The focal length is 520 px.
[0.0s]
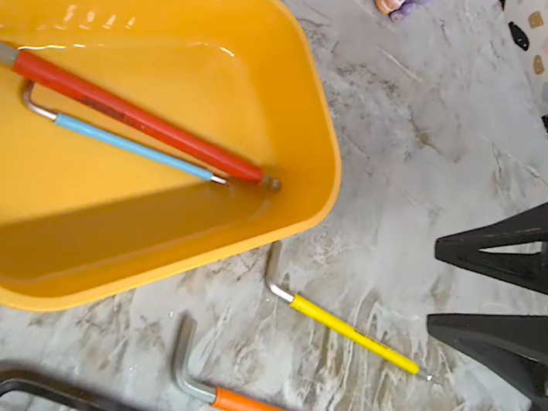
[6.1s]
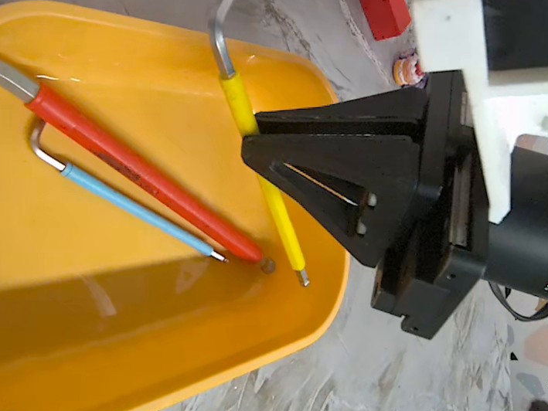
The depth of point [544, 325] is 782 mm.
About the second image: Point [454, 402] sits 604 mm from the camera.
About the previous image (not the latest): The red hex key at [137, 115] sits 329 mm from the camera.
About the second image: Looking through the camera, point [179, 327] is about 315 mm away.
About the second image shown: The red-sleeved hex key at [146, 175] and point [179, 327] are 88 mm apart.
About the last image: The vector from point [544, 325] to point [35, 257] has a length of 743 mm.
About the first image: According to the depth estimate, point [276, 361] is 377 mm from the camera.
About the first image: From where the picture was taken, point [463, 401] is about 484 mm away.
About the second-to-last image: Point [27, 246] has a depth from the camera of 292 mm.
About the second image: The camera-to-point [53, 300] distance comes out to 266 mm.
